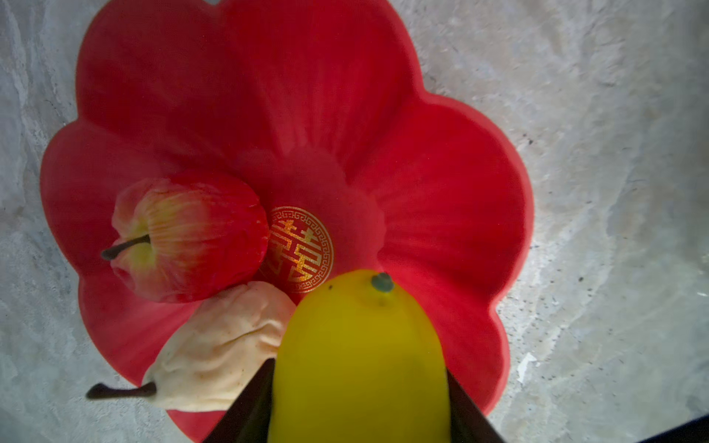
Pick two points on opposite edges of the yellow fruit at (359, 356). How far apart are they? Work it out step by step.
Actual size ≈ 4.8 cm
Endpoints: (277, 356), (442, 356)
Size in the image = 442 - 277 = 165 px
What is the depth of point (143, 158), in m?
0.14
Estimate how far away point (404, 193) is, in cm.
13.6
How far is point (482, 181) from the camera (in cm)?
10.2
